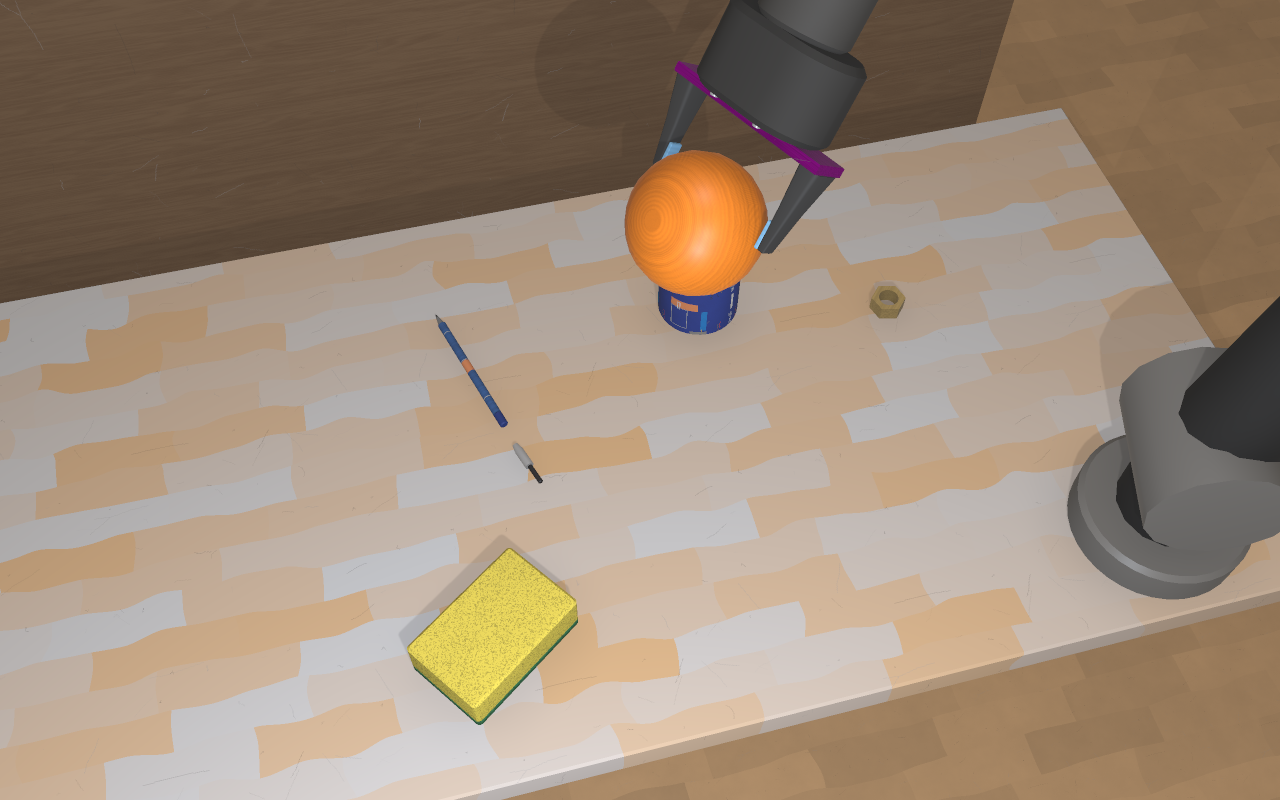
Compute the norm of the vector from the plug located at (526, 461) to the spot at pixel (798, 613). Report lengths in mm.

~243 millimeters

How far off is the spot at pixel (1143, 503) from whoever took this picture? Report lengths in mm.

~853 millimeters

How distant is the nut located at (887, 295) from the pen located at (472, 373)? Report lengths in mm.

~366 millimeters

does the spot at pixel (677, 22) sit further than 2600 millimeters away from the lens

no

